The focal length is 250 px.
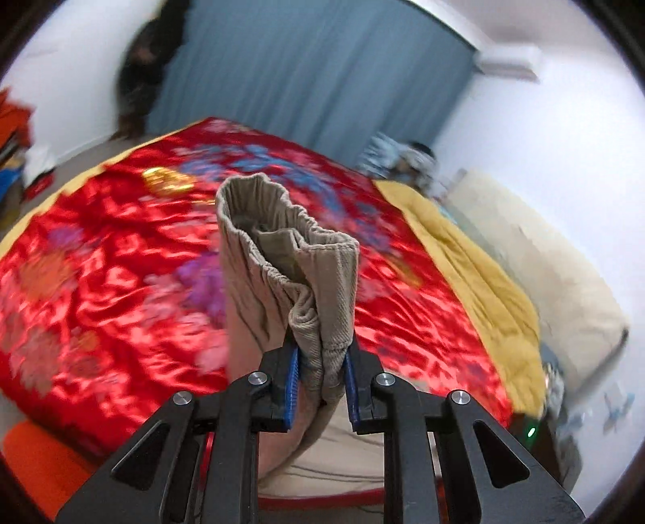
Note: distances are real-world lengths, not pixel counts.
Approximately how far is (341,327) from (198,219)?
506 mm

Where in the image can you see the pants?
[282,258]

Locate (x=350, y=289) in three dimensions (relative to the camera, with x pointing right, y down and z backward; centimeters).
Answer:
(1.1, 0.9, -9.8)

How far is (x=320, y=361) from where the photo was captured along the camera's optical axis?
0.098 meters

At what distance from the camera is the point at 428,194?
236.6cm

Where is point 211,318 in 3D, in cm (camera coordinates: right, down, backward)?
(-17.0, 8.1, -35.3)

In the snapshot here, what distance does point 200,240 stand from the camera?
455 millimetres

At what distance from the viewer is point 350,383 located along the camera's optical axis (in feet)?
0.276

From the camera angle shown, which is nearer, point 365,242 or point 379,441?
point 379,441

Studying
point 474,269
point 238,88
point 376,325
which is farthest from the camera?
point 238,88

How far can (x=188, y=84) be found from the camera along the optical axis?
1722mm

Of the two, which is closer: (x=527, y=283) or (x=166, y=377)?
(x=166, y=377)

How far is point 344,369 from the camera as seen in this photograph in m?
0.097

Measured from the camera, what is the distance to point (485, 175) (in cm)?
145.6

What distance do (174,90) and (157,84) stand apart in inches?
10.72

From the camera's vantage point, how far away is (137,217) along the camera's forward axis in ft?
1.357

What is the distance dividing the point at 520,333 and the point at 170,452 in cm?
108.3

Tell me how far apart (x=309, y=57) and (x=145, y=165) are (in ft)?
6.822
